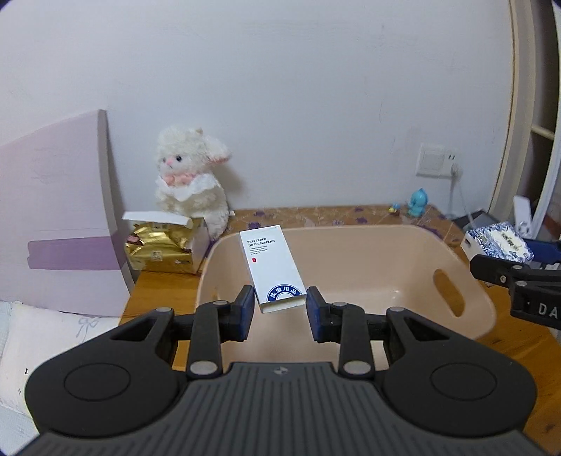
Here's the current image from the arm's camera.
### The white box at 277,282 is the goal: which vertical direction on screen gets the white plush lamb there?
down

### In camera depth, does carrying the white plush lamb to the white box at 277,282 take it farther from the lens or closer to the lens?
closer

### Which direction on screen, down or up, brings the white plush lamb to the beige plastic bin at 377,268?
down

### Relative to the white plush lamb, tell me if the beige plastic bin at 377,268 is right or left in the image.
right

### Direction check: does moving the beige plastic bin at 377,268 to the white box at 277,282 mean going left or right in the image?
left

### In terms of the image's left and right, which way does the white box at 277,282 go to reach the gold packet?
left

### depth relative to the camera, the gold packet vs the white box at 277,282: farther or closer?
farther

